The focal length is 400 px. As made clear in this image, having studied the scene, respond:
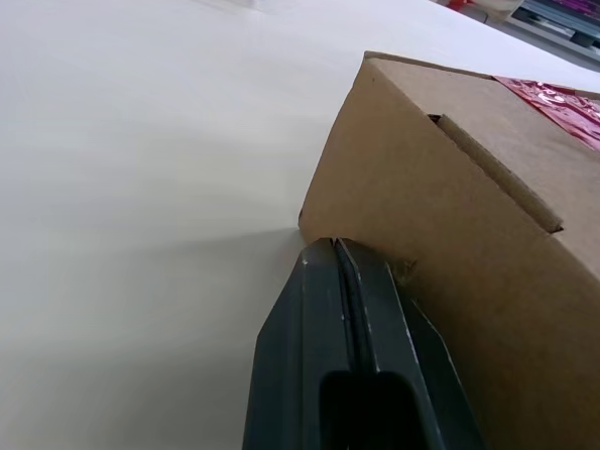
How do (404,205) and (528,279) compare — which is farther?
(404,205)

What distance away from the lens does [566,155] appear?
9.4 centimetres

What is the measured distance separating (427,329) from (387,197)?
3.6 cm

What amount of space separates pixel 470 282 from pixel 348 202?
0.136ft

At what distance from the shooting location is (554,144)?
0.098 meters

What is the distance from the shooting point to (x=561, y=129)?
0.115m

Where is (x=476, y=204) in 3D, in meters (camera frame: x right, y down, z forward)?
(0.031, -0.004, 0.068)

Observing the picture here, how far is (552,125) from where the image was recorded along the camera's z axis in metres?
0.115

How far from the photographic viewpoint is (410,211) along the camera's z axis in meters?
0.083

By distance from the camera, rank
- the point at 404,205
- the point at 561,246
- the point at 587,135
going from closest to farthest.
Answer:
1. the point at 561,246
2. the point at 404,205
3. the point at 587,135

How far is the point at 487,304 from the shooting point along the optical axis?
6.7 cm

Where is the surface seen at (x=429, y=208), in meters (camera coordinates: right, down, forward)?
(0.025, -0.003, 0.078)

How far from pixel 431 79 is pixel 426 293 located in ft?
0.189

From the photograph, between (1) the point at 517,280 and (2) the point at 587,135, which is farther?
(2) the point at 587,135

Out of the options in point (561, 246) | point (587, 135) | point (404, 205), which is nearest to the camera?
point (561, 246)

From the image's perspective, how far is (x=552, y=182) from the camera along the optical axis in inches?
2.87

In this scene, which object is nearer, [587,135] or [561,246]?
[561,246]

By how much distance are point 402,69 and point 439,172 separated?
0.131 ft

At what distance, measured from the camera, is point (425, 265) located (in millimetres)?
79

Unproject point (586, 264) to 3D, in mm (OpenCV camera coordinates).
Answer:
(41, 6, 56)

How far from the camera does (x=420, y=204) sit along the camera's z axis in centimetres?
8.0

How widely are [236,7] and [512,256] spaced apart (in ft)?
1.019
